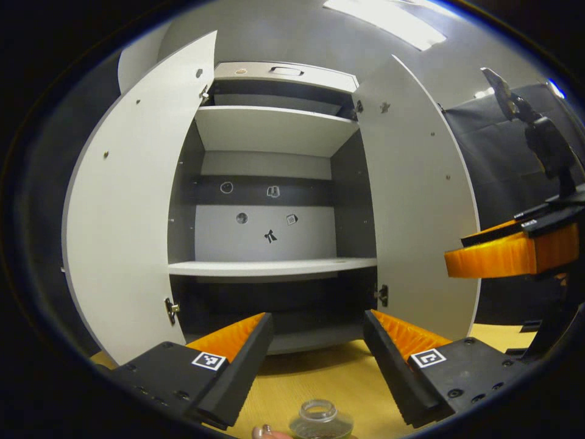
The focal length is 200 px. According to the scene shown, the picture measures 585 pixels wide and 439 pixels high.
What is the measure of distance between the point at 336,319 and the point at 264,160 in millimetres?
658

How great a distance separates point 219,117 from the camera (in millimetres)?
467

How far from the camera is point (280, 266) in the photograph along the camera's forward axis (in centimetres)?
39.5

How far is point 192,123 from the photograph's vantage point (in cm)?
44.0

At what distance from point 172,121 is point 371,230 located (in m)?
0.54

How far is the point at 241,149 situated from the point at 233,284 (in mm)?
539

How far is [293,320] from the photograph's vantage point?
51.4 cm

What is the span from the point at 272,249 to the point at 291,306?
0.793ft

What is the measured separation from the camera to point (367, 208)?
49.0 centimetres

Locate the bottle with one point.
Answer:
(320, 420)

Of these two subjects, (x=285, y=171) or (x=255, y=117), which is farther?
(x=285, y=171)

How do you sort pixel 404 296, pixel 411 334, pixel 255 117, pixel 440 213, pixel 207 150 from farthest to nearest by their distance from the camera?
1. pixel 207 150
2. pixel 255 117
3. pixel 404 296
4. pixel 440 213
5. pixel 411 334

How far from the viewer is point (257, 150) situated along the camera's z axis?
26.89 inches

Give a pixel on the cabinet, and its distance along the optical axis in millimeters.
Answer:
[274, 243], 660 millimeters

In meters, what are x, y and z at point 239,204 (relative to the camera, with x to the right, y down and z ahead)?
(-0.182, -0.058, 0.652)

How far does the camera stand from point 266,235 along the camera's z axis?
2.160 feet

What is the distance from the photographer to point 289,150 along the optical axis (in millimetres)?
697

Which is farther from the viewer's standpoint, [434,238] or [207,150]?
[207,150]

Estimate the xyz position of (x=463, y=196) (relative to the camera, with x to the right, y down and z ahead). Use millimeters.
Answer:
(255, -43, 209)

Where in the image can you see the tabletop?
(328, 378)
